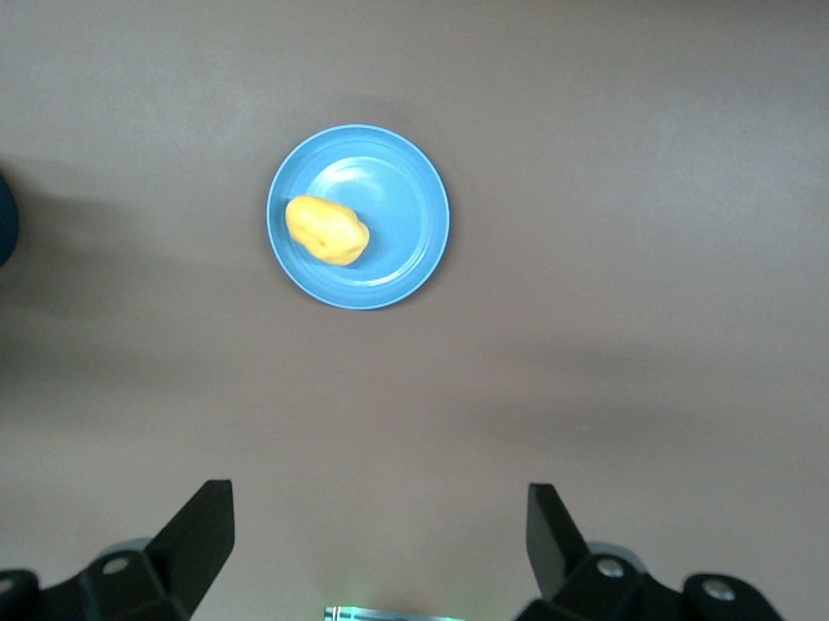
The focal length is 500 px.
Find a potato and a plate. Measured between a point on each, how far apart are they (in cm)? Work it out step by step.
Potato: pixel (328, 230), depth ≈ 51.1 cm
Plate: pixel (408, 252), depth ≈ 56.7 cm
Difference across the image ≈ 8.2 cm
Depth difference = 56.7 - 51.1 = 5.6 cm
Straight-line distance = sqrt(difference across the image^2 + depth difference^2) = sqrt(8.2^2 + 5.6^2) = 9.9 cm
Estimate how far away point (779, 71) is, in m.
0.539
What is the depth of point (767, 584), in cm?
66.8
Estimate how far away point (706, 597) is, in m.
0.094
